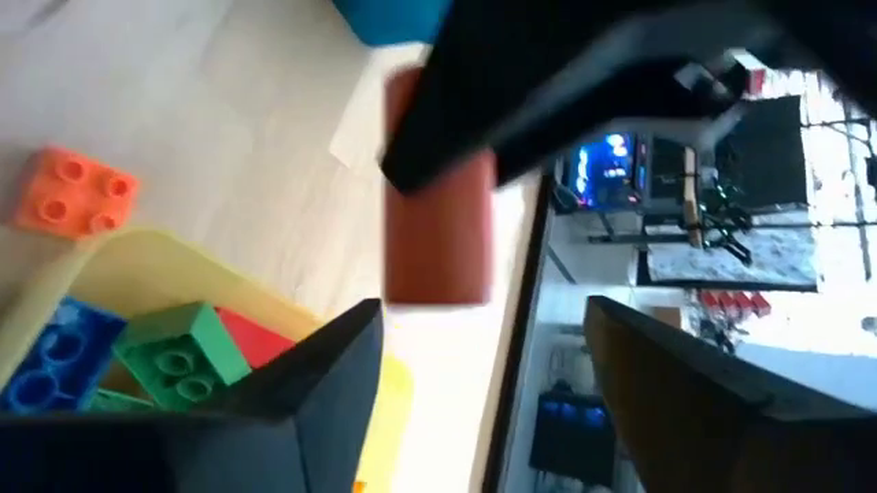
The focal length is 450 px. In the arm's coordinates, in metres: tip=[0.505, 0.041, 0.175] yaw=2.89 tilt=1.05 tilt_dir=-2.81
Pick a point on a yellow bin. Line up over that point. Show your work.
Yellow bin: pixel (206, 267)
Spot straight below the gripper: (216, 316)
Error right in the image ≈ 0.005 m (measured in the arm's xy plane; from this camera angle, the point appears left of the landing spot)
Error up in the image ≈ 0.021 m
Image right, in the arm's axes = (cos(yaw), sin(yaw)) = (cos(2.89), sin(2.89)) = (-0.969, 0.249)
Image up, in the arm's axes = (-sin(yaw), cos(yaw)) = (-0.249, -0.969)
Move = error right * image right + error up * image up = 0.005 * (-0.969, 0.249) + 0.021 * (-0.249, -0.969) = (-0.010, -0.019) m
New position = tip + move = (0.505, 0.041) + (-0.010, -0.019) = (0.495, 0.022) m
Distance to move = sqrt((-0.010)^2 + (-0.019)^2) = 0.021 m
Lined up to begin with (within 0.02 m)? 0.021 >= 0.02, so no
